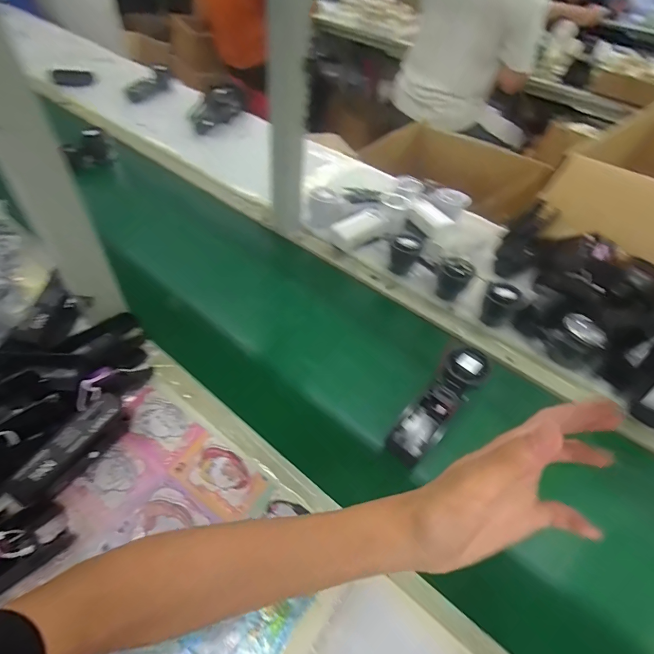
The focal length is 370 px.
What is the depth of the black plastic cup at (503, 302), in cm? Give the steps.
Edges: (508, 283), (491, 327)
True size ≈ 6.9 cm
Size in the image = √((508 - 491)² + (327 - 283)²) = 47 px
Distance = focal length · true size / size in the image = 370 · 6.9 / 47 = 54.3 cm
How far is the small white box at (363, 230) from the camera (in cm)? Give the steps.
Edges: (331, 242), (386, 216)
True size ≈ 10.6 cm
Size in the image = √((386 - 331)² + (242 - 216)²) = 61 px
Distance = focal length · true size / size in the image = 370 · 10.6 / 61 = 64.3 cm
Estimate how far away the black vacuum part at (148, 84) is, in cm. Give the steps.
Edges: (129, 101), (169, 70)
True size ≈ 14.3 cm
Size in the image = √((169 - 129)² + (101 - 70)²) = 51 px
Distance = focal length · true size / size in the image = 370 · 14.3 / 51 = 103.7 cm
